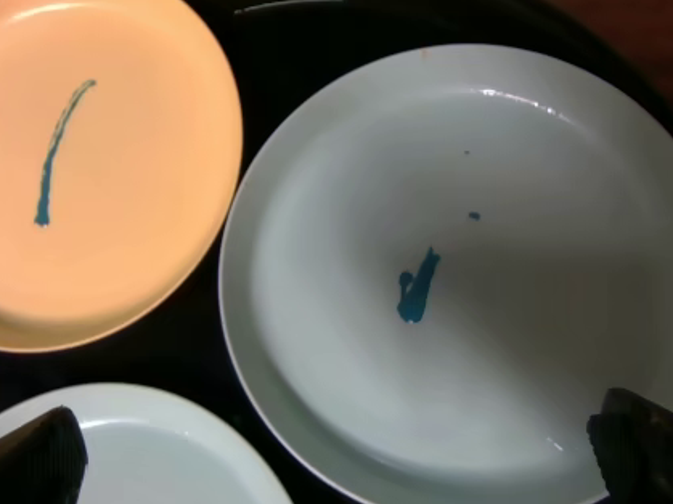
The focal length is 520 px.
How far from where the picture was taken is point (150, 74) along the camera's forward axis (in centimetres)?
24.9

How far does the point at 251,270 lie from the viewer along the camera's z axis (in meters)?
0.22

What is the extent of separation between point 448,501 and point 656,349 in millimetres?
92

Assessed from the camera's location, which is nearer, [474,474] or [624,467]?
[624,467]

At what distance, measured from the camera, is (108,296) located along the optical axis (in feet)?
0.76

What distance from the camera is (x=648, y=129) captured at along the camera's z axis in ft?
0.64

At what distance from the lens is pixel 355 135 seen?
0.23 metres

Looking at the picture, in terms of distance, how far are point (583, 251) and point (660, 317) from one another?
1.38 inches

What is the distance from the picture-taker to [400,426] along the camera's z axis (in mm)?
201

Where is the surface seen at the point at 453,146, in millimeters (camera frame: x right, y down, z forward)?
(50, -45, 222)

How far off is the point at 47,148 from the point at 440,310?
0.20 meters

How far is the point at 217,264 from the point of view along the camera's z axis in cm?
23.1

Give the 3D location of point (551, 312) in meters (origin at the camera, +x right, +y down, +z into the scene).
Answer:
(0.082, 0.023, 0.201)

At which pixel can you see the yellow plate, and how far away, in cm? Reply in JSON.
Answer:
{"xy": [48, 148], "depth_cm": 25.0}

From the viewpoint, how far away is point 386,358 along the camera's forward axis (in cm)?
20.8

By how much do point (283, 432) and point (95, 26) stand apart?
0.21m

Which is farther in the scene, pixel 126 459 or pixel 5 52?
pixel 5 52
